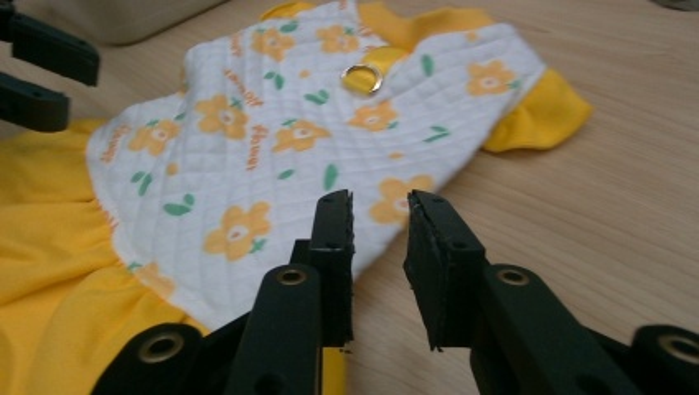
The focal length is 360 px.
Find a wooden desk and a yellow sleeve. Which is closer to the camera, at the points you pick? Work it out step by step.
Wooden desk: at (609, 204), depth ≈ 16.4 cm
Yellow sleeve: at (541, 116), depth ≈ 19.2 cm
Depths: 16.4 < 19.2
Closer to the camera: wooden desk
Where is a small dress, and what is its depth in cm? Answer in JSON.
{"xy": [272, 155], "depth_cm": 18.2}
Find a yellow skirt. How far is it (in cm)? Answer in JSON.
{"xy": [50, 272], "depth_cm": 15.4}
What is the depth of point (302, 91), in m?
0.217
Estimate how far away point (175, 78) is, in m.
0.265
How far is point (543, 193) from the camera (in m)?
0.171
